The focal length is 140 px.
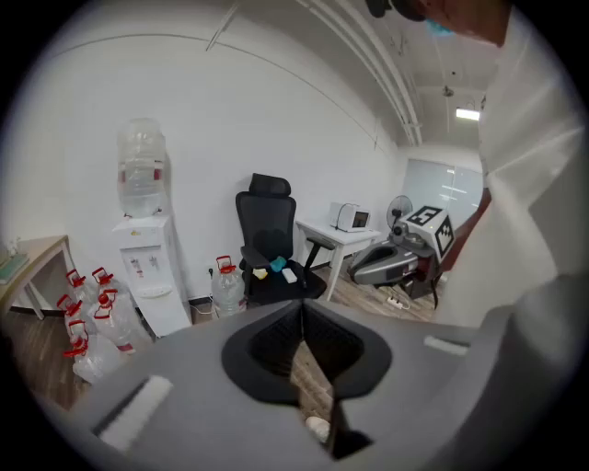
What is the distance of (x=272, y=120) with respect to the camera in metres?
0.928

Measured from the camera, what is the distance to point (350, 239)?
44.58 inches

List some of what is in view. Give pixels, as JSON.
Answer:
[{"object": "clear bottle", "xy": [142, 178]}, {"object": "white water dispenser", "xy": [145, 273]}]

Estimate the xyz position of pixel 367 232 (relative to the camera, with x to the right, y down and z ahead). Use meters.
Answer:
(0.790, -0.030, 1.433)

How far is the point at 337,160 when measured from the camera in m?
1.474

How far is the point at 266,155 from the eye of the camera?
3.312ft

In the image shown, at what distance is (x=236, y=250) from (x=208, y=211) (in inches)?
16.09

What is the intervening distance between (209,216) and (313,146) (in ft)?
3.732

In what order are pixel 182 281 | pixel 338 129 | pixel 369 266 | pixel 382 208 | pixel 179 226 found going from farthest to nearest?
pixel 382 208 > pixel 338 129 > pixel 182 281 > pixel 179 226 > pixel 369 266

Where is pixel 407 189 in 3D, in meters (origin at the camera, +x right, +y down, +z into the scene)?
(2.647, -1.097, 2.701)

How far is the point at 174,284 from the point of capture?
2.167ft

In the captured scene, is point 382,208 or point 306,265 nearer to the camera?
point 306,265

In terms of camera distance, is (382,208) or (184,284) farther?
(382,208)

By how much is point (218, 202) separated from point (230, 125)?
57.1cm

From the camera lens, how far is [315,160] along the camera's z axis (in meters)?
1.299

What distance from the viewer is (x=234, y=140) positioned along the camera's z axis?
2.741 feet

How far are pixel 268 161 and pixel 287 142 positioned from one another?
0.260 metres

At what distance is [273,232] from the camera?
1116 millimetres
